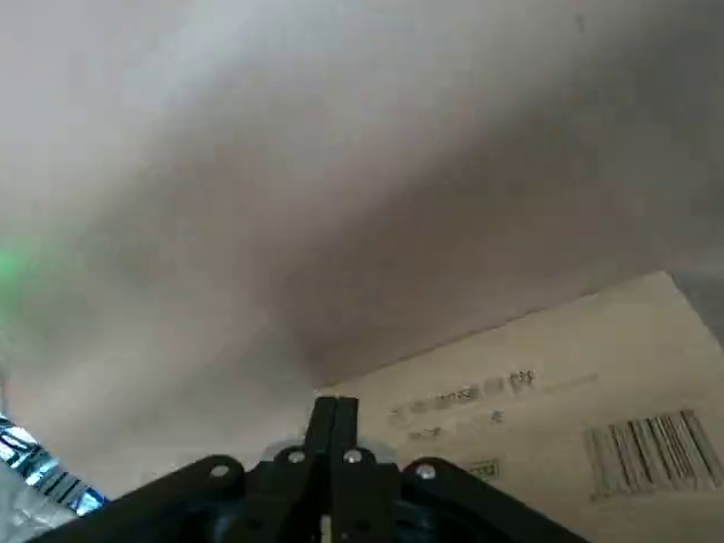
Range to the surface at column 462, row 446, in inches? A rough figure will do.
Around 11 inches.
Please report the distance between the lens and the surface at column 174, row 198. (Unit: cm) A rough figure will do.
Around 39 centimeters.
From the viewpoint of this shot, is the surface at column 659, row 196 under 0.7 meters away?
Yep.
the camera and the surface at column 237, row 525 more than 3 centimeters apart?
Yep.
